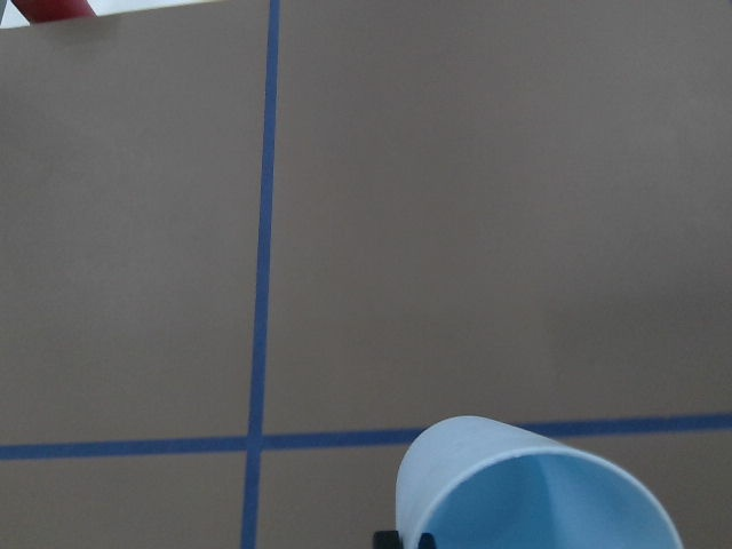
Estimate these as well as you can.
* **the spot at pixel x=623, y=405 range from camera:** 0.344 meters
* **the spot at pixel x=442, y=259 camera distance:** 0.394 meters
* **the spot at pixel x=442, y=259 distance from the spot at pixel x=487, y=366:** 0.085 meters
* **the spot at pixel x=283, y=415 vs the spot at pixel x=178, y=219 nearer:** the spot at pixel x=283, y=415
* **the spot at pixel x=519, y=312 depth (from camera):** 0.374 meters
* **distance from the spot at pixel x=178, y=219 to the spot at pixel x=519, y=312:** 0.274 meters
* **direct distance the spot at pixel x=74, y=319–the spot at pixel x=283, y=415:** 0.182 meters
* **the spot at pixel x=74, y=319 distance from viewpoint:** 0.406 meters
